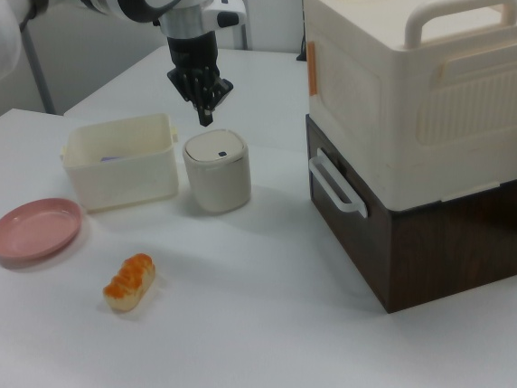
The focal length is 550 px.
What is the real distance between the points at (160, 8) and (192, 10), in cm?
7.8
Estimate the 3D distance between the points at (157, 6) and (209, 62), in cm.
16.0
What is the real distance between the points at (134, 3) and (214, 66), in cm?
20.1
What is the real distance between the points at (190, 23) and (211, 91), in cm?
14.8
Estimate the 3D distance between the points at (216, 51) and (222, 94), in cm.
6.8
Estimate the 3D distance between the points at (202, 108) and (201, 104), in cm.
0.9
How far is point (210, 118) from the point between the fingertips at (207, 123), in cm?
2.1
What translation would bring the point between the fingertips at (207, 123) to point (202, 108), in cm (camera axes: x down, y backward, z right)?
-2.1, 3.6, -0.8
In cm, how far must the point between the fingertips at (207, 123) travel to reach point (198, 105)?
4.4
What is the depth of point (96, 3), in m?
0.723
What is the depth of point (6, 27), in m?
0.569
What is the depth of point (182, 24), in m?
0.790
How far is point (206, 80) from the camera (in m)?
0.868
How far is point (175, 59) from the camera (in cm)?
84.5
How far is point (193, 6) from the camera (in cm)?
77.6
